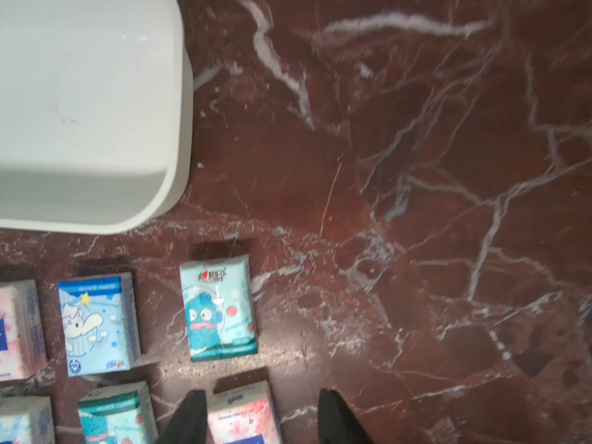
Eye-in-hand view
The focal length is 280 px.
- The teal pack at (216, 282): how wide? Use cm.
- 5.3 centimeters
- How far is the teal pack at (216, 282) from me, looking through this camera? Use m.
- 0.215 meters
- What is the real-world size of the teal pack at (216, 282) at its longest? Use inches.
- 2.9 inches
